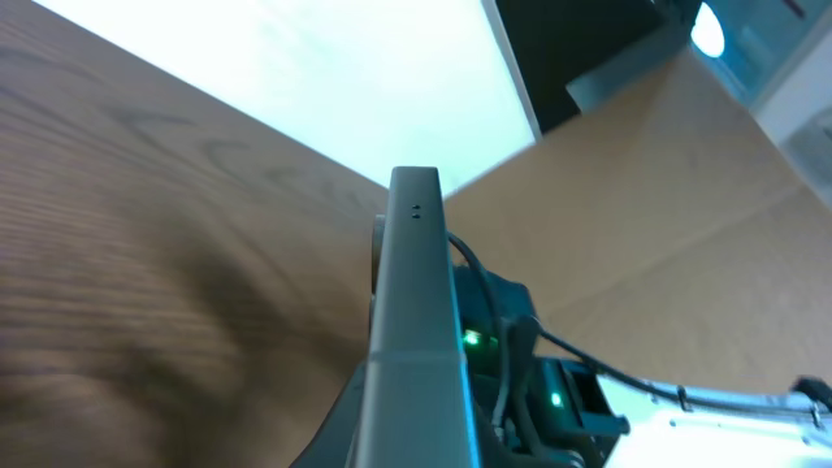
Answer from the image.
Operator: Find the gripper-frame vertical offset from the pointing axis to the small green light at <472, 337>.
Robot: 0.080 metres down
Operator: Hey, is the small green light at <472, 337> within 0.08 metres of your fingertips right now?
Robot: No
